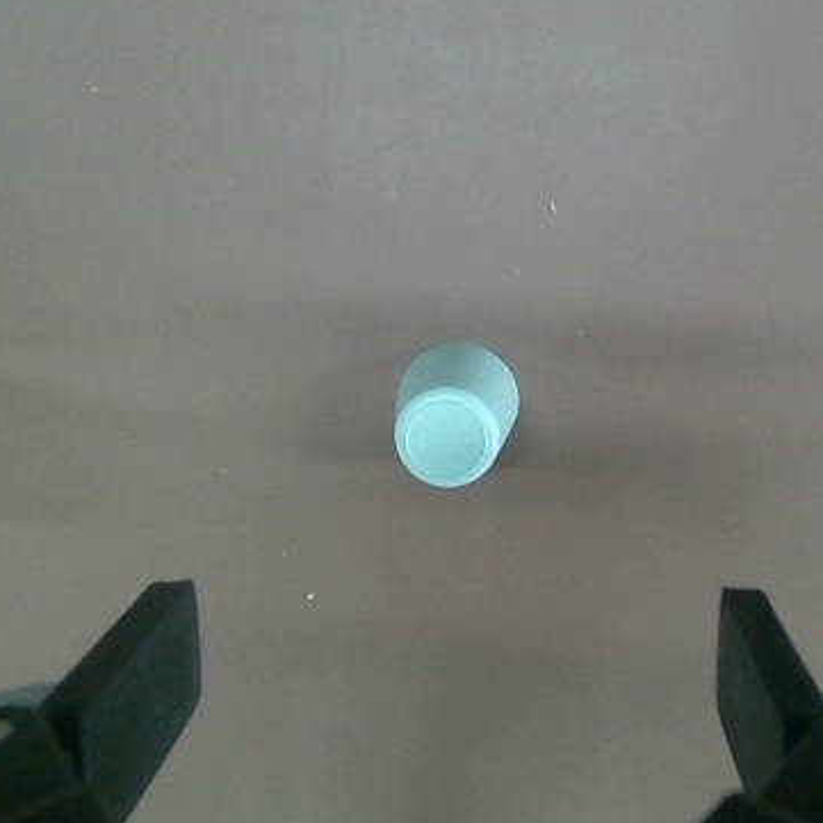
aim check on the light blue cup at (457, 390), tolerance 2 inches
Answer yes or no.
Answer: Yes.
Is the gripper going to be short of the light blue cup at (457, 390) even after moving 30 inches in the direction it points? Answer yes or no.
Answer: No.
